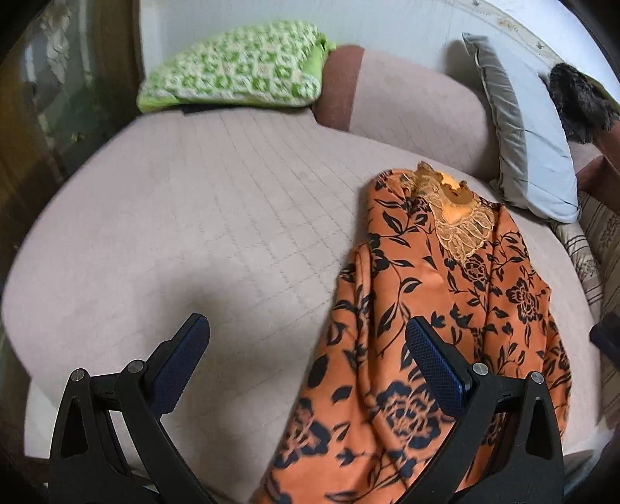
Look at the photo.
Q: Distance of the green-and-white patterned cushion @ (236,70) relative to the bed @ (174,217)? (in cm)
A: The distance is about 39.4 centimetres.
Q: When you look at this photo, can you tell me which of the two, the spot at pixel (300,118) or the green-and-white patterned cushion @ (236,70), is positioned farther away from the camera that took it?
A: The spot at pixel (300,118), it's more distant.
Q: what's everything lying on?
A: a pale padded, quilted-looking surface, like a bed or sofa
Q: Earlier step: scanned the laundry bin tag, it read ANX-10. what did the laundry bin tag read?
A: ANX-10
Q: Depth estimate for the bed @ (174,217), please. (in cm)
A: It's roughly 29.3 centimetres from the lens.
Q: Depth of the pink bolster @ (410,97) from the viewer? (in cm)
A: 44.8 centimetres from the camera.
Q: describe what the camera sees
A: An orange garment with black flowers and a lacy neckline lies on a pale padded surface with several cushions at the back, and dark gripper fingers are in the foreground.
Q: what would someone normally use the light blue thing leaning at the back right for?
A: It's a cushion, used for resting or leaning against.
